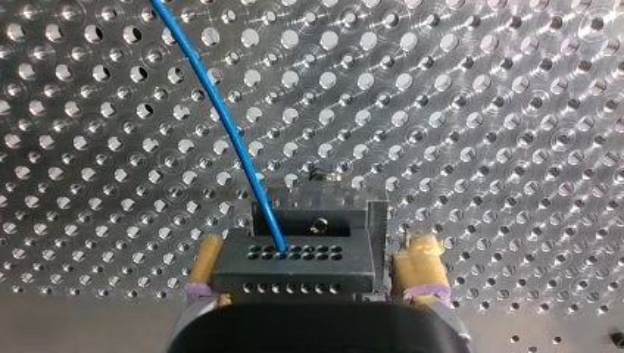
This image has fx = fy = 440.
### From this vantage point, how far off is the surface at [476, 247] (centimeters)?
28.0

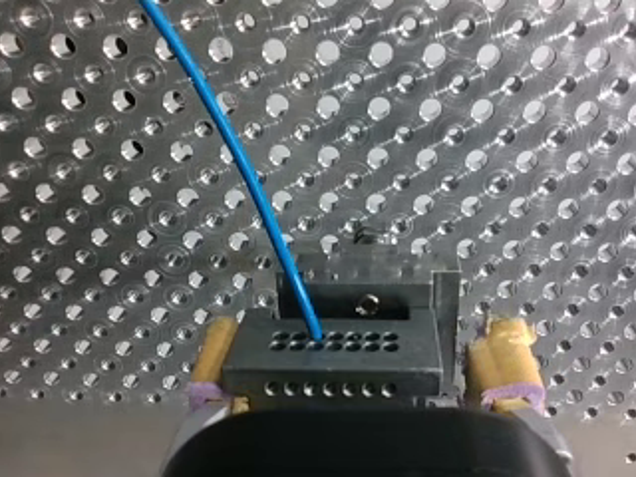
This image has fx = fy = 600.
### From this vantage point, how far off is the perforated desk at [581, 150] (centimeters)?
23.3

